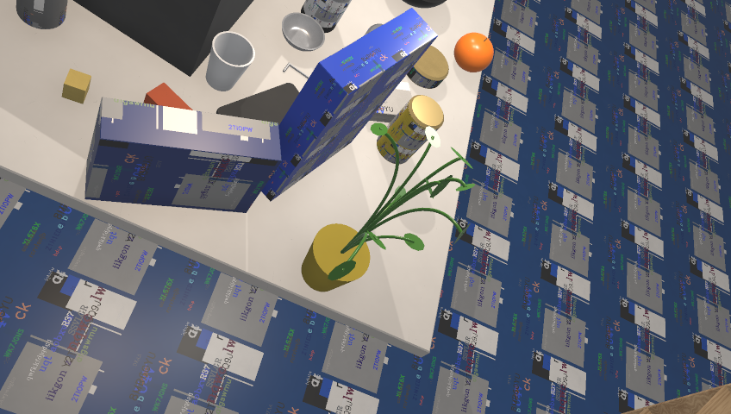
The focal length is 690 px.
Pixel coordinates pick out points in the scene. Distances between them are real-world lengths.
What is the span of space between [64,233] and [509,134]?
150.1 centimetres

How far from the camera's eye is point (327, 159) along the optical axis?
112.5 centimetres

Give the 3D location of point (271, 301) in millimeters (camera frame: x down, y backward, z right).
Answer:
(239, -1747, -239)

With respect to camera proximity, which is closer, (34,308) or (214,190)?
(214,190)

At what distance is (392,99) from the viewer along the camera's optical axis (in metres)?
1.218

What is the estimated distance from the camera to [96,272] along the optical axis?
1.587 metres

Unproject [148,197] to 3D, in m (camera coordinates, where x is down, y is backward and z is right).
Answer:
(-0.012, -0.938, -0.295)

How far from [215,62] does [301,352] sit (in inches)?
35.39

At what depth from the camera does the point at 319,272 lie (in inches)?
37.53

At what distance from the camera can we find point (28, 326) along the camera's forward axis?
1.474 m

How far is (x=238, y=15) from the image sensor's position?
3.803ft

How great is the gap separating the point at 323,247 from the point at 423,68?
0.478m

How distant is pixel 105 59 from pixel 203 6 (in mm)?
185

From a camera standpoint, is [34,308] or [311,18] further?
[34,308]

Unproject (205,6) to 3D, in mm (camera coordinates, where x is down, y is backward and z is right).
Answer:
(-279, -960, -223)

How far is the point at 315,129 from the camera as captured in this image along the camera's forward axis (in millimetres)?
890

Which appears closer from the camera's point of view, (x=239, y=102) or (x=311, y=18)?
(x=239, y=102)

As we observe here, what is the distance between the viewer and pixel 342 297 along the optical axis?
1.026m

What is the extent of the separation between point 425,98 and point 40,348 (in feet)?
3.227

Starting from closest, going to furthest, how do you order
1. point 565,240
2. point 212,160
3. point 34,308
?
point 212,160 < point 34,308 < point 565,240

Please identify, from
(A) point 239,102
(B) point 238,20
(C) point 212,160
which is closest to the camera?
(C) point 212,160

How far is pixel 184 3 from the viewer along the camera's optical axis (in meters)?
0.970

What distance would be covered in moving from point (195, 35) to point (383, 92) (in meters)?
0.289
